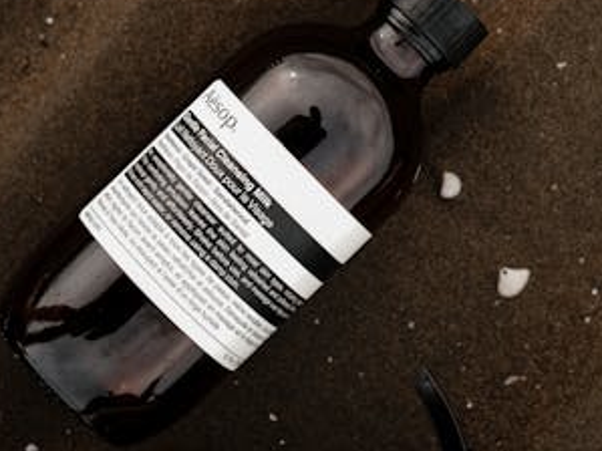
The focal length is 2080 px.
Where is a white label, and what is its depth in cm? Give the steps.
Position in the image: (222, 226)
Endpoints: (145, 147), (298, 305)
Span in pixels = sqrt((298 - 145)^2 + (305 - 147)^2) = 220 px
True span ≈ 5.6 cm
Depth = focal length * true span / span in pixels = 2080 * 5.6 / 220 = 52.9 cm
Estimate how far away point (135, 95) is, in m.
0.58
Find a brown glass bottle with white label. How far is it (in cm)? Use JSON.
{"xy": [236, 212], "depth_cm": 52.7}
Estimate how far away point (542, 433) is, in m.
0.59
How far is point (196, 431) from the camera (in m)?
0.58
